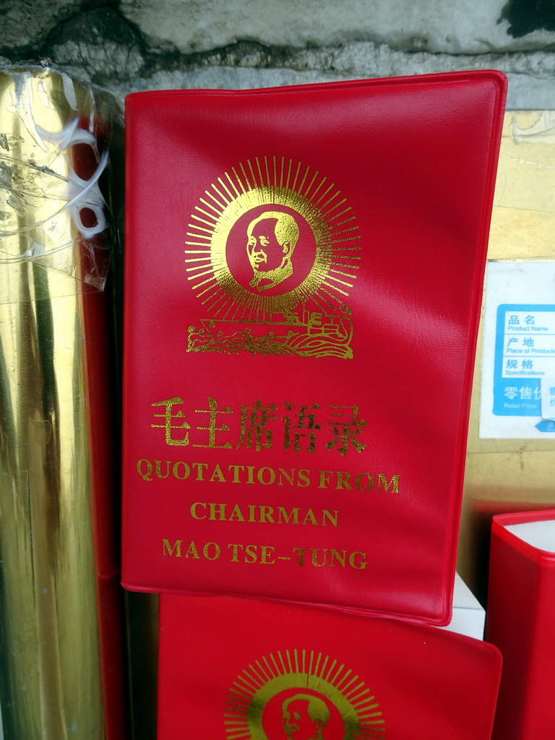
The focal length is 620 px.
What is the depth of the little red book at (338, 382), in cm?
16.0
